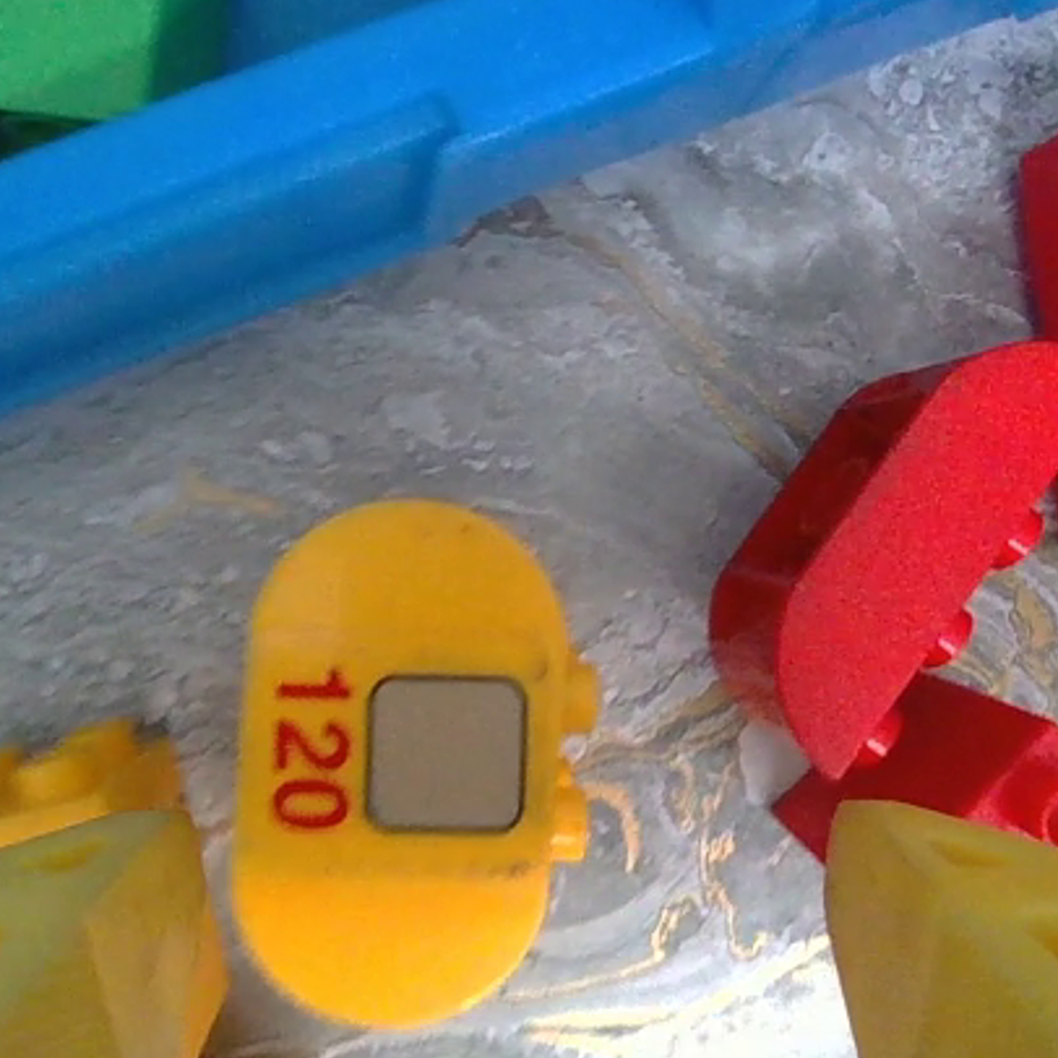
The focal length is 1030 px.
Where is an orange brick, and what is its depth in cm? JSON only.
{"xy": [402, 762], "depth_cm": 12.1}
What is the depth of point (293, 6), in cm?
15.0
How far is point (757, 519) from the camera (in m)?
0.156
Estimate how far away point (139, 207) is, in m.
0.098
